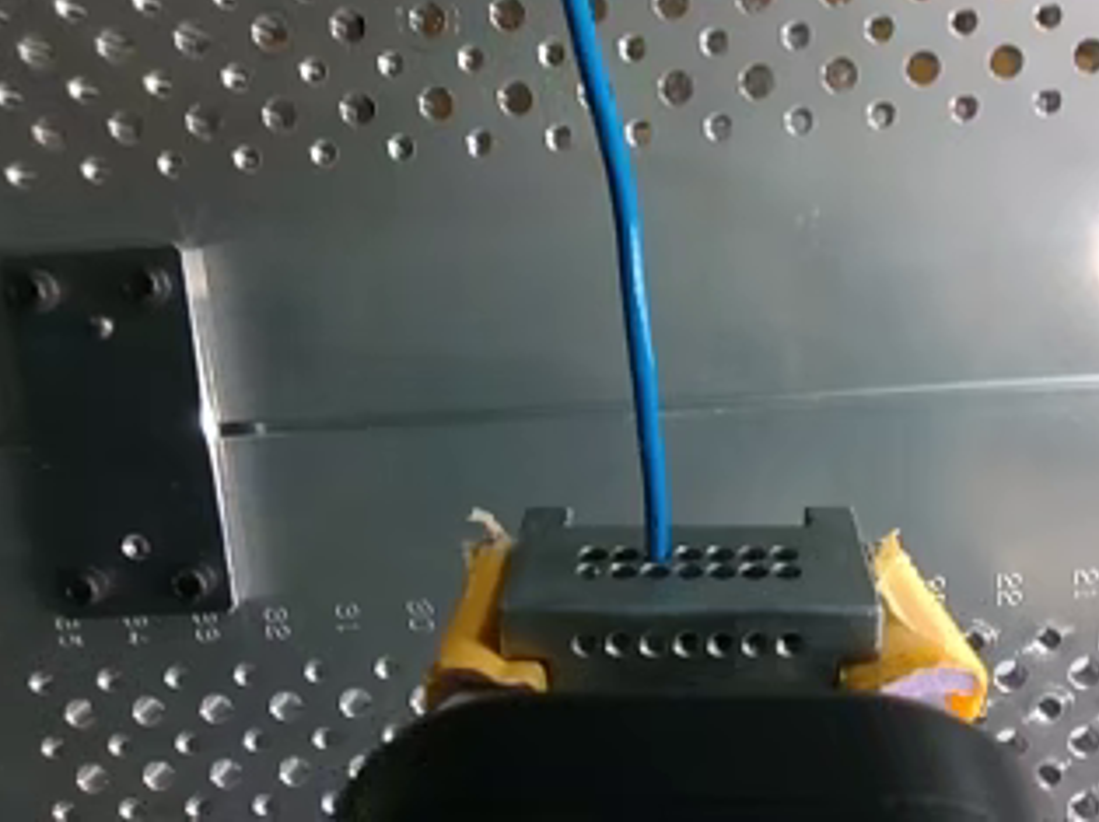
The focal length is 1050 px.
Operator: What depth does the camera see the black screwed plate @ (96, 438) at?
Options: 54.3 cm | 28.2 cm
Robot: 28.2 cm
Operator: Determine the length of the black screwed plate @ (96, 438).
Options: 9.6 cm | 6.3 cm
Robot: 9.6 cm
